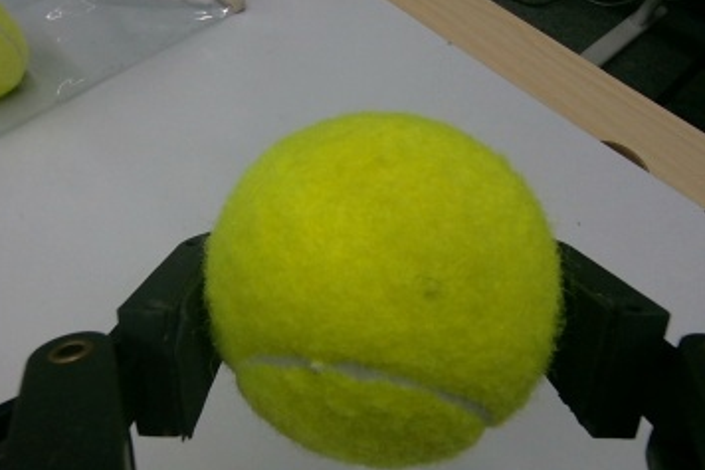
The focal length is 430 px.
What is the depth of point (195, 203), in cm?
24.8
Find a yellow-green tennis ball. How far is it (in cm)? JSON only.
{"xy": [383, 258], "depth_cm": 6.1}
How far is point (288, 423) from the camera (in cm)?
6.7
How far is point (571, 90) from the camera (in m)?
0.336
